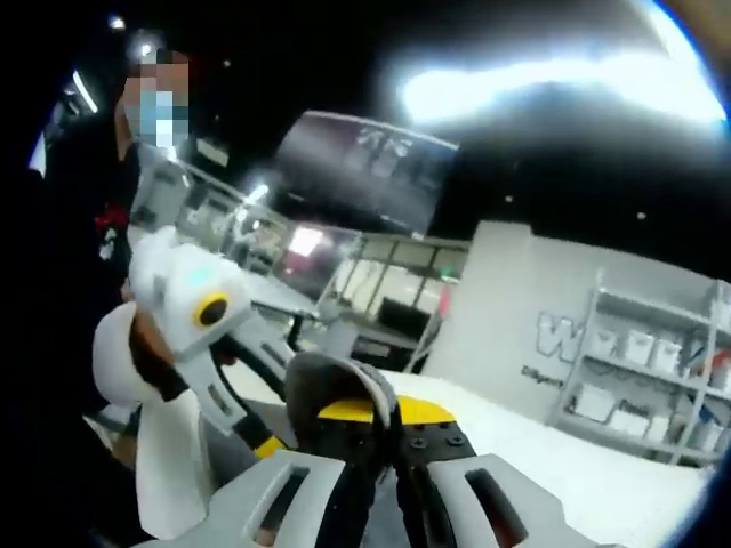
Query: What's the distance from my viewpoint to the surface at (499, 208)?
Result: ~292.2cm
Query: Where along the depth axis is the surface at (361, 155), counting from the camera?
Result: ~69.2cm
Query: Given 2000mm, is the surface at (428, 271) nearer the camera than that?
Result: no
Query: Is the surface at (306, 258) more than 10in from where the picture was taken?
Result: yes
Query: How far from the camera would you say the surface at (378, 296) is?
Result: ~479.6cm
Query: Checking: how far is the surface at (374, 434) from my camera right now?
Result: ~7.4cm
